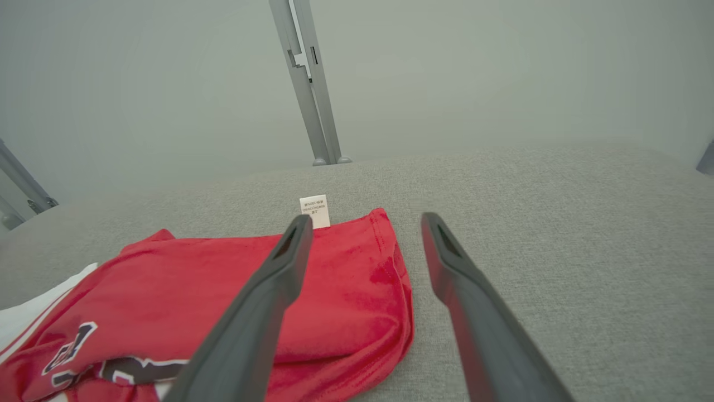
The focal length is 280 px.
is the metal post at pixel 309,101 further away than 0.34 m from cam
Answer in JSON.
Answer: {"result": true}
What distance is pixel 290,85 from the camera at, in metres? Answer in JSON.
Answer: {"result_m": 0.64}
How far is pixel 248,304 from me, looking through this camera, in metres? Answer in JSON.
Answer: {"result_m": 0.07}
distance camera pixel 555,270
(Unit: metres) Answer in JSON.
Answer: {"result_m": 0.21}
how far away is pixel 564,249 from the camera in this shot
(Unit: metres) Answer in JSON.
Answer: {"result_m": 0.22}
